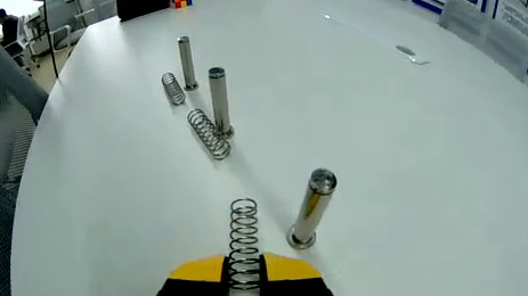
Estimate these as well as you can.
width across the spring at [243, 243] - 0.016m
the spring at [243, 243] camera distance - 0.129m
